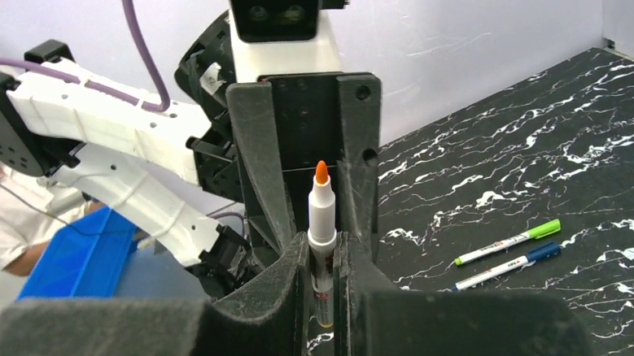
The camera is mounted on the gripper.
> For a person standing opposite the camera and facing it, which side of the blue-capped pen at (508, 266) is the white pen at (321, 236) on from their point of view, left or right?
right
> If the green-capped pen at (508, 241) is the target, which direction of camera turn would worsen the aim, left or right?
left
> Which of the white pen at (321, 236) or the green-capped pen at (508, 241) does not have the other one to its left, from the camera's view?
the white pen
